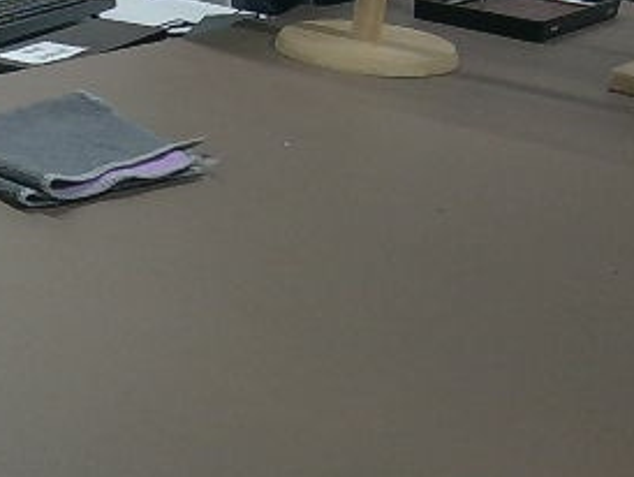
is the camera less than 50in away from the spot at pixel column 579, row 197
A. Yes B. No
A
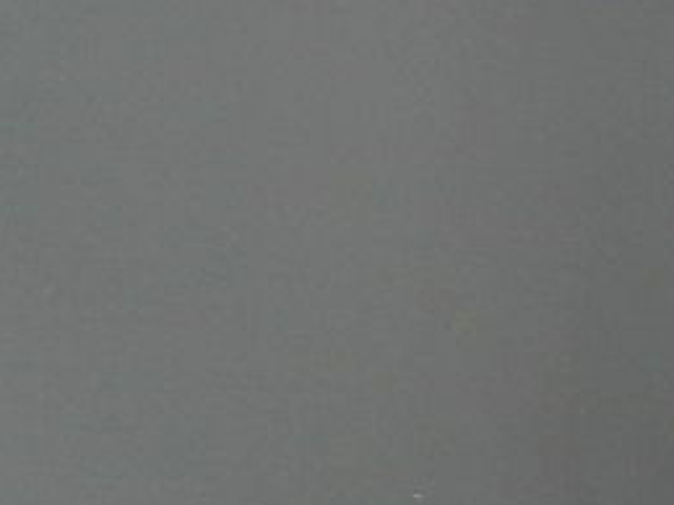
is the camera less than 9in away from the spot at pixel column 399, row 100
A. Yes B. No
B
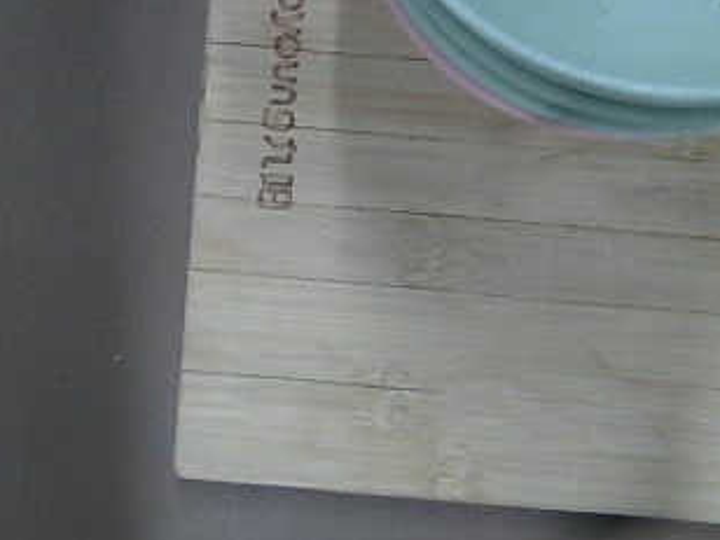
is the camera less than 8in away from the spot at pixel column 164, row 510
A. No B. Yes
A
